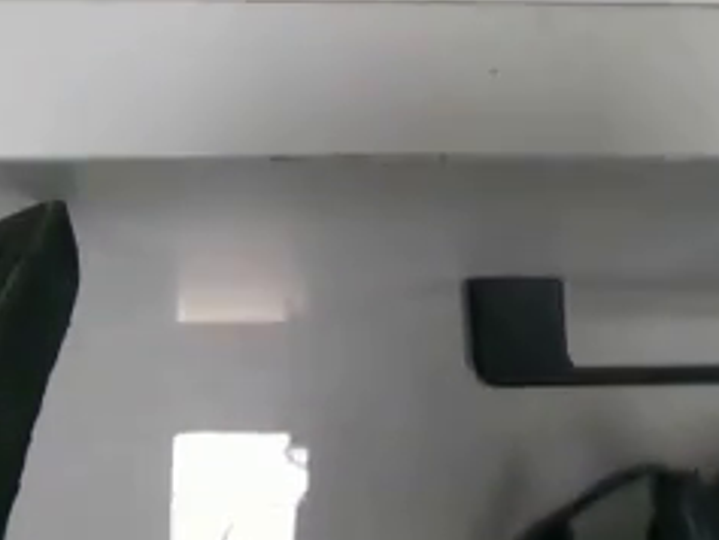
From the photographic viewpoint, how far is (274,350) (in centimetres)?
26.6

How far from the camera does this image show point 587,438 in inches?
10.61

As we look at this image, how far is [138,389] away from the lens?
263 mm

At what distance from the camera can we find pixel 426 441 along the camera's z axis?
267 millimetres

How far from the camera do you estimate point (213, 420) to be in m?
0.265

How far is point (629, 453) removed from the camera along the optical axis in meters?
0.270
